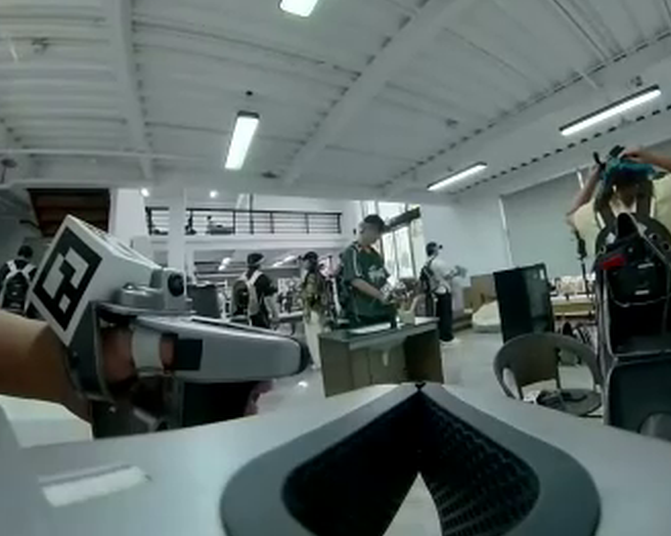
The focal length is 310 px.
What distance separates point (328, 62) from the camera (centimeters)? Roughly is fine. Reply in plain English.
From the lens, point (328, 62) is about 224cm away.
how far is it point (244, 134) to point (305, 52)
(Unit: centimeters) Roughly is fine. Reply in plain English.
The segment joining point (244, 134) and point (305, 52) has a length of 101cm.
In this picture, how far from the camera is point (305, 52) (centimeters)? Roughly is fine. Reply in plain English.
The estimated depth of point (305, 52) from the camera is 212cm.
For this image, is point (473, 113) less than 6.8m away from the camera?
Yes
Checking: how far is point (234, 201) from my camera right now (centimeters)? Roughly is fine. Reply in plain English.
Looking through the camera, point (234, 201) is about 478cm away.
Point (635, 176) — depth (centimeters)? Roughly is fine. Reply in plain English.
In this image, the depth of point (635, 176) is roughly 69cm.
